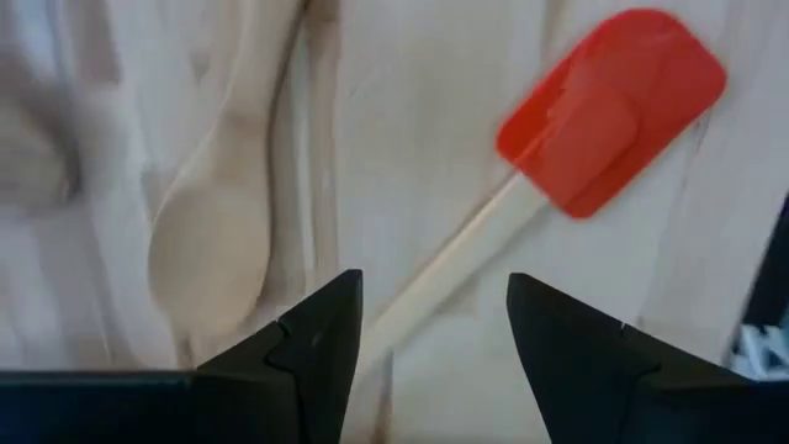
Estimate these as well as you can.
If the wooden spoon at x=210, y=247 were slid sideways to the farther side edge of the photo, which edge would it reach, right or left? right
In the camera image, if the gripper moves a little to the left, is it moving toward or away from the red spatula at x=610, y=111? away from
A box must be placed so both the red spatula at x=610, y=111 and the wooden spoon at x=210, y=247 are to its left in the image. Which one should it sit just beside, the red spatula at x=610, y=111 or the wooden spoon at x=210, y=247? the red spatula
